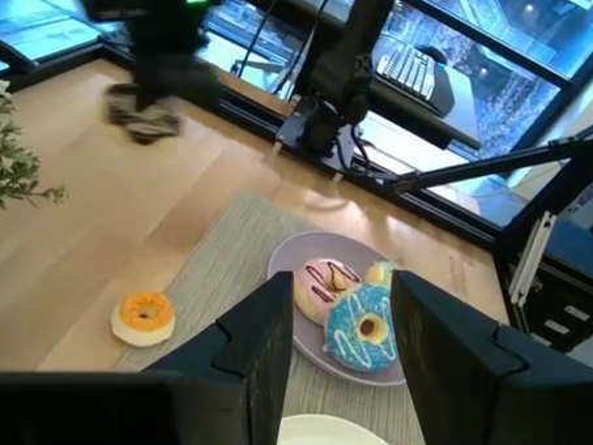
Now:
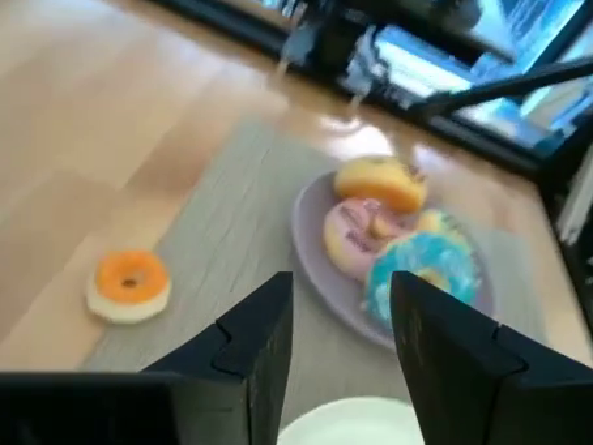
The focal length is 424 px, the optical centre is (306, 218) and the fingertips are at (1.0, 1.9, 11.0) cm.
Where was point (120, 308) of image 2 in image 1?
[136, 335]
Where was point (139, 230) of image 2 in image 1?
[152, 276]
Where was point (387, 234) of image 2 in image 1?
[344, 286]
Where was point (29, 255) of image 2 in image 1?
[70, 291]
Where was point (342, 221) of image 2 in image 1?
[308, 276]
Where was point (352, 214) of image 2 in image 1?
[319, 271]
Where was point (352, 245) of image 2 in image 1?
[316, 296]
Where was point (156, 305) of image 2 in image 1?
[164, 334]
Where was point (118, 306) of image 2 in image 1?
[135, 333]
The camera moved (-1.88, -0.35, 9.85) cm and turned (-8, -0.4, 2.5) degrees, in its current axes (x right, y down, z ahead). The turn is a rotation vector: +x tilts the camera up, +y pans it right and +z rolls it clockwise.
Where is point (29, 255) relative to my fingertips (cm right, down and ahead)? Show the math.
Same point in image 1: (70, 291)
Lens distortion: small
With the camera's turn undone = (70, 291) rotated by (8, 0.4, -2.5) degrees = (80, 241)
Shift in x = 80 − 29 = 51 px
Pixels from centre = 80 − 306 = -226 px
Depth = (focal length × move right − pixels from centre × move ahead) ÷ shift = (424 × (-1.88) − (-226) × 9.85) ÷ 51 = (-797.12 − (-2226.1)) ÷ 51 = 1428.98 ÷ 51 = 28.0 cm
Right of the camera ≈ -18.5 cm
Down from the camera ≈ 2.5 cm
From the fingertips = (right, down, depth) − fingertips = (-18.5, 2.5, 28.0) − (1.0, 1.9, 11.0) = (-19.5, 0.6, 17.0) cm
Between the fingers? no
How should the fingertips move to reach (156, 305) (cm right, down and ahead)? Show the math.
Same point in image 1: (164, 334)
Lens distortion: small
With the camera's turn undone = (164, 334) rotated by (8, 0.4, -2.5) degrees = (175, 278)
Shift in y = 278 − 305 = -27 px
Pixels from centre = 278 − 218 = 60 px
Depth = (focal length × move down − pixels from centre × move ahead) ÷ shift = (424 × (-0.35) − 60 × 9.85) ÷ (-27) = (-148.4 − 591) ÷ (-27) = -739.4 ÷ (-27) = 27.4 cm
Right of the camera = (x − centre x) × depth ÷ focal length = (156 − 306) × 27.4 ÷ 424 = -9.7 cm
Down from the camera = (y − centre y) × depth ÷ focal length = (305 − 218) × 27.4 ÷ 424 = 5.6 cm
From the fingertips = (right, down, depth) − fingertips = (-9.7, 5.6, 27.4) − (1.0, 1.9, 11.0) = (-10.7, 3.7, 16.4) cm
Between the fingers? no
